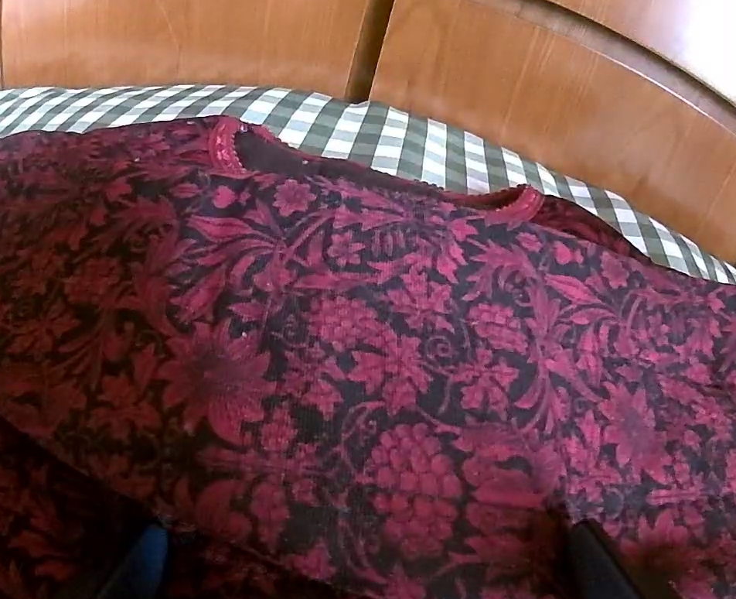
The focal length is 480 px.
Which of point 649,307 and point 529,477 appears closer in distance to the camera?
point 529,477

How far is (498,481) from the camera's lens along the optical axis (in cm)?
10.8

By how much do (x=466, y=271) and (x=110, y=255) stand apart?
0.112 metres

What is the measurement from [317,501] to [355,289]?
62mm

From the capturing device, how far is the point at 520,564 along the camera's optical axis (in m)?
0.095

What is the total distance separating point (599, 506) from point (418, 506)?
52 mm

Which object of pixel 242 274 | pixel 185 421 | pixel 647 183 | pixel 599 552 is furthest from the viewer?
pixel 647 183

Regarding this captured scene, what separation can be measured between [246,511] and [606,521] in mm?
94

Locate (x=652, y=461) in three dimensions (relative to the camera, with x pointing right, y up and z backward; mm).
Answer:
(87, -45, -120)

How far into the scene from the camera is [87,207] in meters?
0.147

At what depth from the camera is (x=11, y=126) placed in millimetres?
279

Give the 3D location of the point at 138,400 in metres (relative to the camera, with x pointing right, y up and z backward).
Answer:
(-0.057, -0.023, -0.106)

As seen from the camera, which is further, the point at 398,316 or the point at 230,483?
the point at 398,316

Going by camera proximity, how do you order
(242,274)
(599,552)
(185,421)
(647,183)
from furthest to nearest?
(647,183) > (242,274) > (185,421) > (599,552)

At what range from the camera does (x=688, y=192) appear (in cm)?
34.6

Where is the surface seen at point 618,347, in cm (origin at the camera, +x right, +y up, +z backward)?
(8.5, -1.3, -14.5)

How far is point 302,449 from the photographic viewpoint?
0.106 metres

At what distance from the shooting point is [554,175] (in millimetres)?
360

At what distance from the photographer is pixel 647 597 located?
0.066 metres

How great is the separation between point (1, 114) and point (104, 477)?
390 millimetres

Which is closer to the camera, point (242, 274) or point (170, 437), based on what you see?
point (170, 437)

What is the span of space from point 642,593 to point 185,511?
99 mm

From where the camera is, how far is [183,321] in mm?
121
